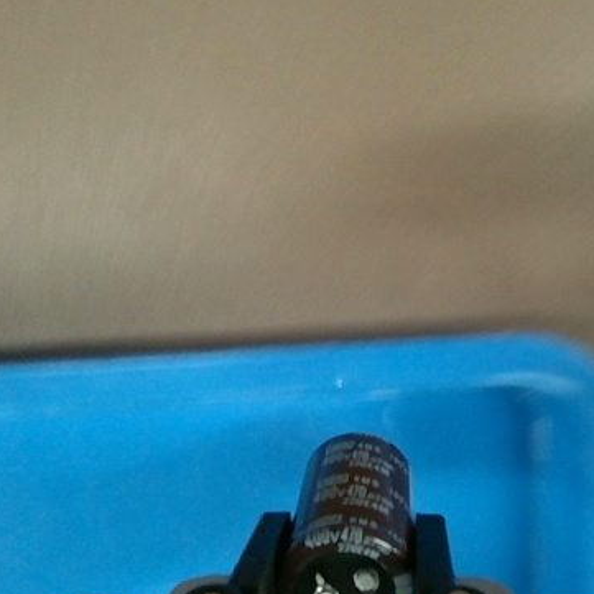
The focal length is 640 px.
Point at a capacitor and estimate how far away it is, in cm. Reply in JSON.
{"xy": [346, 593], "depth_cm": 13.4}
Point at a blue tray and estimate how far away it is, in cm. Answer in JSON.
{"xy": [28, 489], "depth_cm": 22.5}
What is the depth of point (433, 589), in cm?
12.4
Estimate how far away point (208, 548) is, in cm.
23.2
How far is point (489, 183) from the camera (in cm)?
20.6
